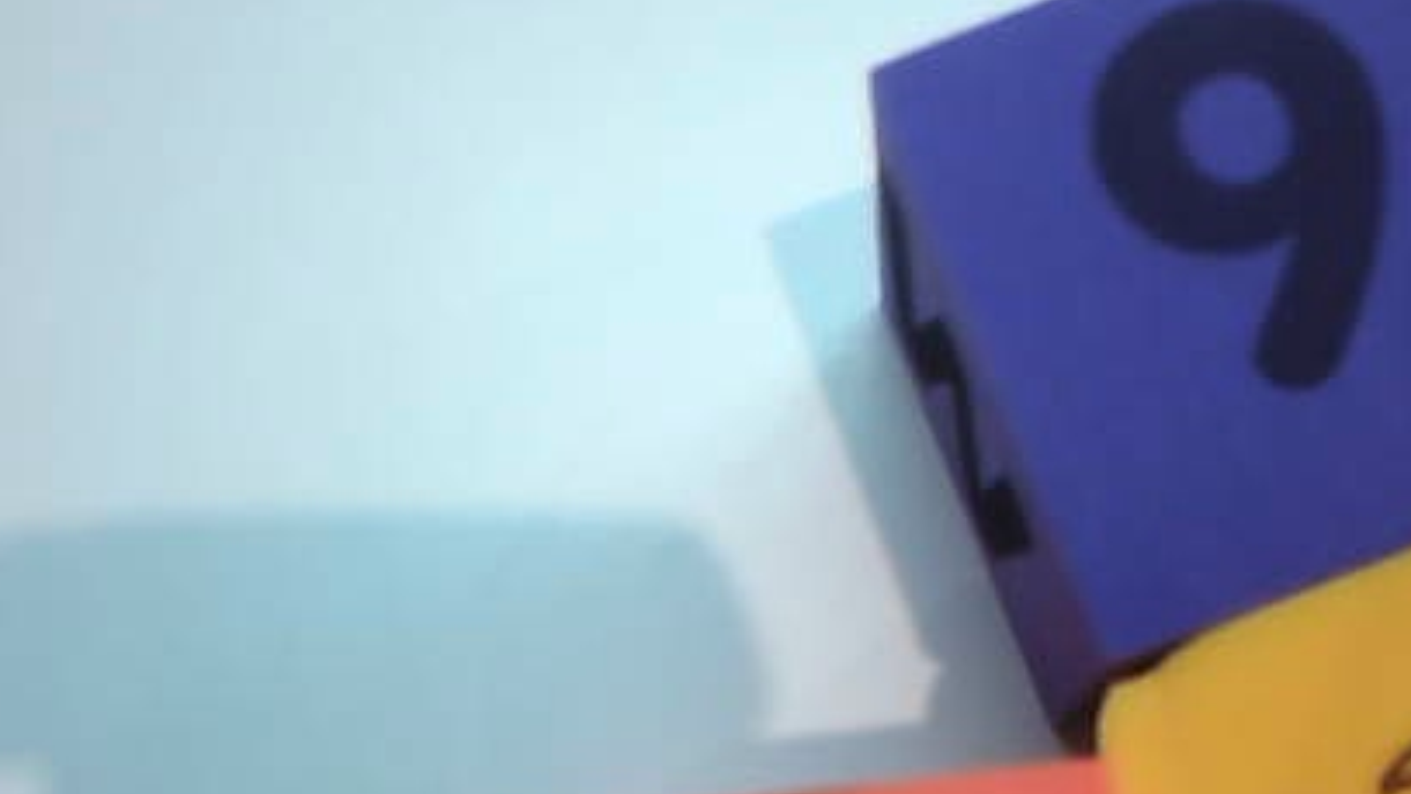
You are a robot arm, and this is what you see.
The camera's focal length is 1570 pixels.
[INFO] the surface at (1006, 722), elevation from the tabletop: 0 mm
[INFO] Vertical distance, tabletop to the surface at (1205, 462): 50 mm
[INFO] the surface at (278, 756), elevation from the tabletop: 0 mm
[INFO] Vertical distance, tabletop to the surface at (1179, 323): 51 mm
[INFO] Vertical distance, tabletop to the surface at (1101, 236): 51 mm
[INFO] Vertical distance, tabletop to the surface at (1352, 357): 50 mm
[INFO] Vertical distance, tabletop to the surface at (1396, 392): 50 mm
